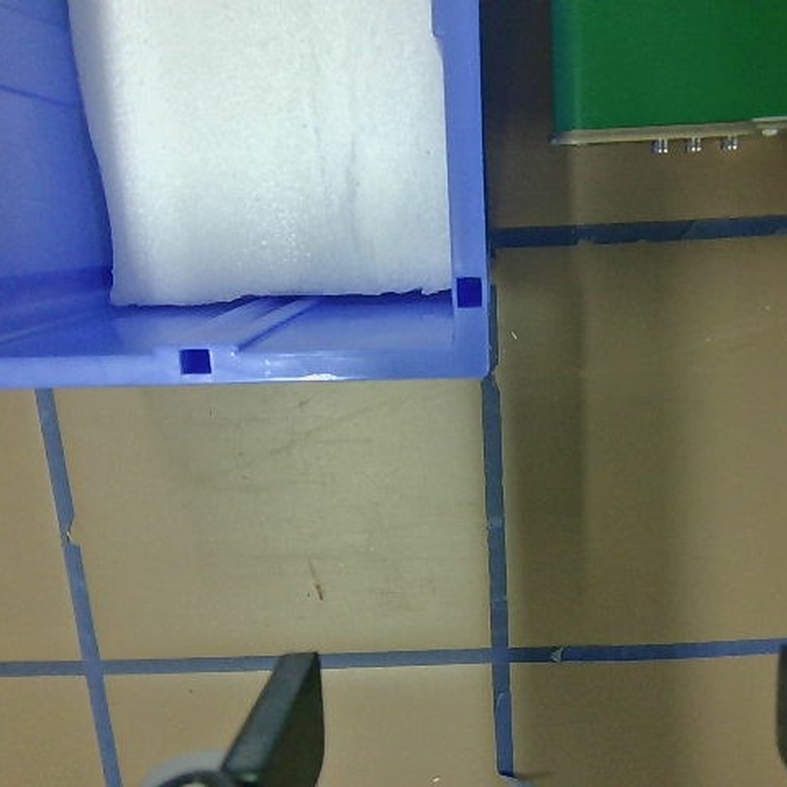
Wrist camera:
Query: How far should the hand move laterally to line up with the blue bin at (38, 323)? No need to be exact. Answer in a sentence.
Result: With respect to the gripper tips, the lateral displacement of the blue bin at (38, 323) is 20 cm to the left.
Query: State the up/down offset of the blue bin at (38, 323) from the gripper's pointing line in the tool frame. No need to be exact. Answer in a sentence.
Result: Aligning the fingers with the blue bin at (38, 323), as seen in the wrist camera, takes a vertical move of 7 cm up.
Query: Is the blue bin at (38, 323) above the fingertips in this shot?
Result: Yes.
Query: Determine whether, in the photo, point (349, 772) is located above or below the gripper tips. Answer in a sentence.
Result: Point (349, 772) appears below the gripper tips in the photo.
